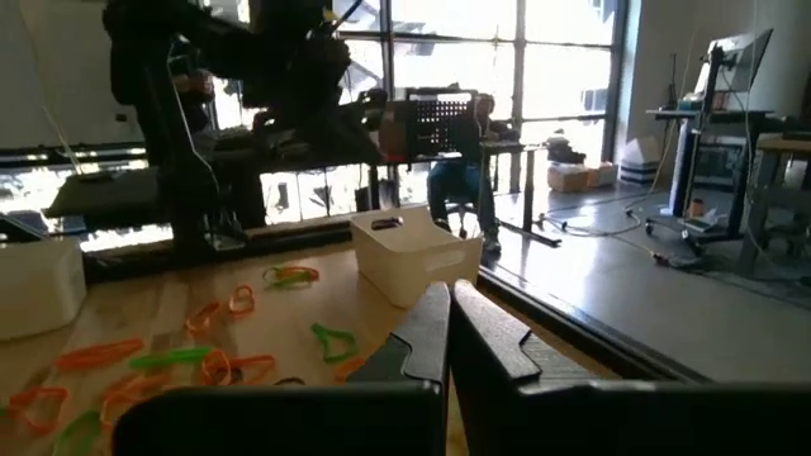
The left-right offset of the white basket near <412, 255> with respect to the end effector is 1.3cm left.
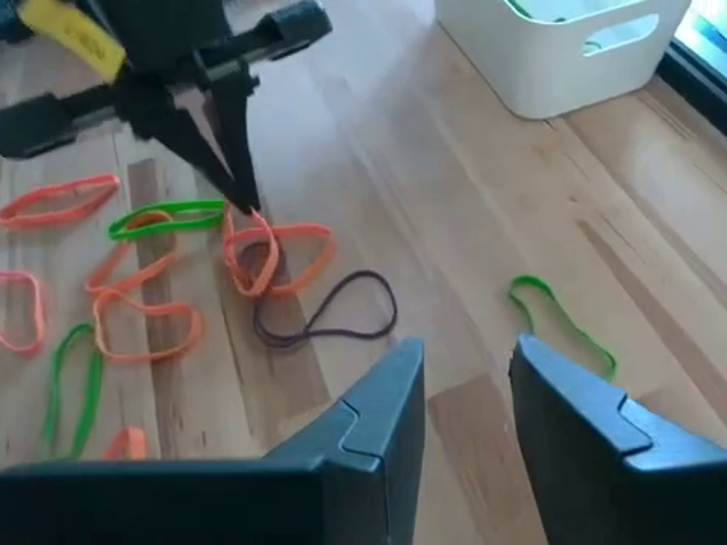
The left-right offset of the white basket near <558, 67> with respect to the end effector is 7.5cm right.
